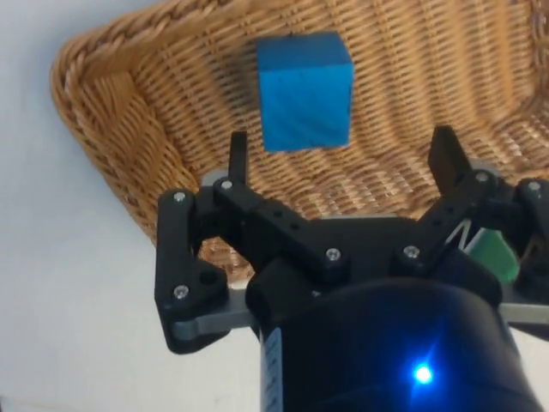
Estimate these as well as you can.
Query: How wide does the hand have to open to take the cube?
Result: About 5.0 cm
